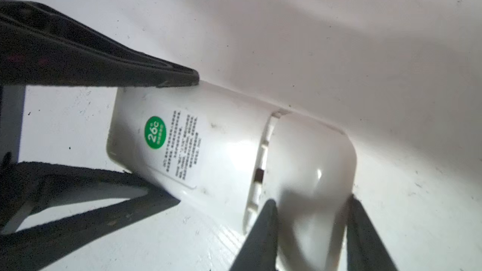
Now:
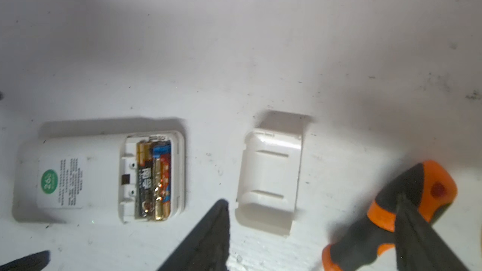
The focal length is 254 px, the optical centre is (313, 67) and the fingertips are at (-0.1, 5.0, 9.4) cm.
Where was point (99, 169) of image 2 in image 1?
[226, 147]
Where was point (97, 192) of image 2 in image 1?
[217, 177]
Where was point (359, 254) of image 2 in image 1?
out of view
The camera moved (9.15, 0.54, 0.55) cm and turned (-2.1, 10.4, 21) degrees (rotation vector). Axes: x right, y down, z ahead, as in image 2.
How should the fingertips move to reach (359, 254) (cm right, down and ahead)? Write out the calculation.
Match in image 1: out of view, so can't triangulate
Depth by eye ≈ 13.1 cm
Right of the camera ≈ 2.4 cm
Down from the camera ≈ 9.1 cm
Offset = (right, down, depth) − fingertips = (2.4, 9.1, 13.1) − (-0.1, 5.0, 9.4) = (2.5, 4.1, 3.7) cm
Is that point where the fingertips would close? no
